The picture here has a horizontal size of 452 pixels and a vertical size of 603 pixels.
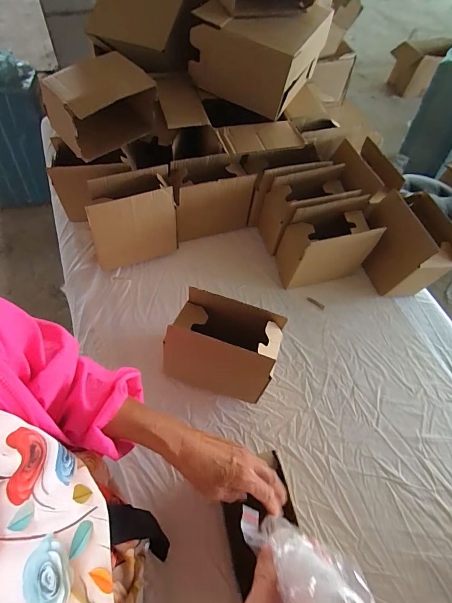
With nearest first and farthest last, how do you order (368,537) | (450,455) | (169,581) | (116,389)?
(116,389) → (169,581) → (368,537) → (450,455)

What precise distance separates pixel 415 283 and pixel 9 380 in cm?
78.6

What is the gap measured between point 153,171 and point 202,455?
0.561 meters

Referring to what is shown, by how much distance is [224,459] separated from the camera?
0.354m

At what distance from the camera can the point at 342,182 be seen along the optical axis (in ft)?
2.591

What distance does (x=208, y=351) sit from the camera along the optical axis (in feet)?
1.674

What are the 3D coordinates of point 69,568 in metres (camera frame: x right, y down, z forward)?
(-0.110, 0.187, 0.227)

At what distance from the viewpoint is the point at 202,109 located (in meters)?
0.732

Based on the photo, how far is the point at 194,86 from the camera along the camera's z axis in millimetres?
762

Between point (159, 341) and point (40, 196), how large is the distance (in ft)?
4.762

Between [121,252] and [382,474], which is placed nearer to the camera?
[382,474]

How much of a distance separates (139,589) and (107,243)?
55.3cm

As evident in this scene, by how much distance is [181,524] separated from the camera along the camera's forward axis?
513 mm

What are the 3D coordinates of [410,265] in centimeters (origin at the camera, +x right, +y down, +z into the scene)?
(37.9, -7.5, 70.6)

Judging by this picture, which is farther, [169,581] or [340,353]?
[340,353]

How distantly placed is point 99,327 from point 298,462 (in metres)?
0.450

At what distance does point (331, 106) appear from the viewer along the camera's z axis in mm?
890

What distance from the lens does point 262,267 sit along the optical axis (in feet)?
2.574

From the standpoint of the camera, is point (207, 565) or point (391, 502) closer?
point (207, 565)

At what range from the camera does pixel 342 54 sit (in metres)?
0.919

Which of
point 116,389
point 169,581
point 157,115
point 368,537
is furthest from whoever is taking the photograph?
point 157,115

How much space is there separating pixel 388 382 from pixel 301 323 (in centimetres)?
20.0

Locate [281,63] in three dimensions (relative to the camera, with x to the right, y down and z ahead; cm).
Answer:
(10.7, -46.7, 64.5)
